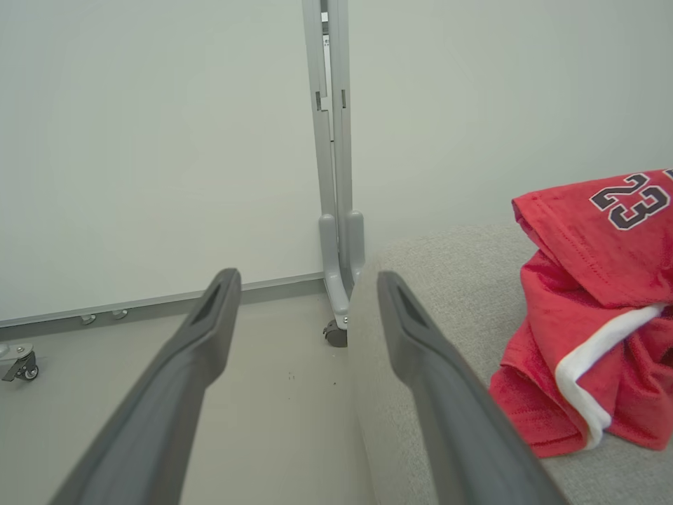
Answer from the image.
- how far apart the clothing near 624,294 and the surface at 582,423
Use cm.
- That's roughly 8.1 cm.
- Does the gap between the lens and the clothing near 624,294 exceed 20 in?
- No.
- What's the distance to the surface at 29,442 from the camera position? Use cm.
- Somewhere near 57.9 cm.
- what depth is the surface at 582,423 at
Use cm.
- It's about 20.2 cm away.
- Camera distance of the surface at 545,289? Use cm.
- Estimated at 24.8 cm.
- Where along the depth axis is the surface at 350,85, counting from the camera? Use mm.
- Its depth is about 679 mm.
